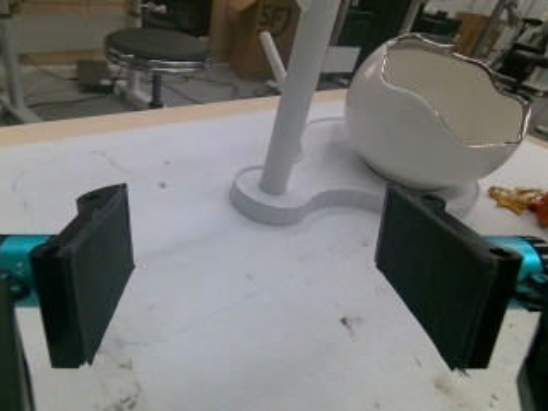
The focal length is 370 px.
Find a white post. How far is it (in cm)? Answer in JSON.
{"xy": [285, 148], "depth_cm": 25.1}
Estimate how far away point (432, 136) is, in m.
0.257
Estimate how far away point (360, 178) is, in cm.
30.7
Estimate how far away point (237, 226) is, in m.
0.253
